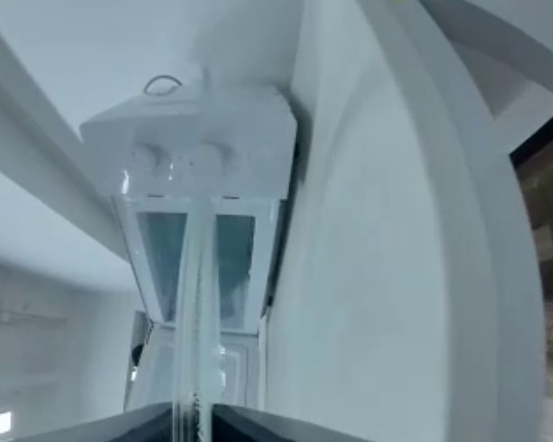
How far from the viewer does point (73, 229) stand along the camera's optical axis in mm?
865

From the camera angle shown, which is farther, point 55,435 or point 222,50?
point 222,50

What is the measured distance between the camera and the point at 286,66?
0.515 meters

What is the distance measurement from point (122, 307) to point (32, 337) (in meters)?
1.219

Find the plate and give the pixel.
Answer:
(191, 340)

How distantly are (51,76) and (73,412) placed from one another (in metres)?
3.874

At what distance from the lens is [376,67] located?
0.147 metres

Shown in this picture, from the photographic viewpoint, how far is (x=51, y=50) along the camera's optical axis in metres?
0.394

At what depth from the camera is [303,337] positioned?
0.873 feet

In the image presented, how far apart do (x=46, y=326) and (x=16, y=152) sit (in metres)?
3.241

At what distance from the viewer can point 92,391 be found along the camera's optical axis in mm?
2377

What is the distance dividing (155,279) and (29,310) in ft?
9.779

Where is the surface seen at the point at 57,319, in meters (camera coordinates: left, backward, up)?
(2.762, -2.489, -1.174)

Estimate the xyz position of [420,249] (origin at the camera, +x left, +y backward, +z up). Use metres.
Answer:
(-0.057, -0.103, -0.009)

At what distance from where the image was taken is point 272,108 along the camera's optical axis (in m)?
0.298

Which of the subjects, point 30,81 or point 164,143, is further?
point 30,81

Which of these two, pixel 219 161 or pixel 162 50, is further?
pixel 162 50

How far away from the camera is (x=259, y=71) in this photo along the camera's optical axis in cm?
52.6

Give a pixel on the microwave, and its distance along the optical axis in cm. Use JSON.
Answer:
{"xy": [194, 178], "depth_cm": 29.9}
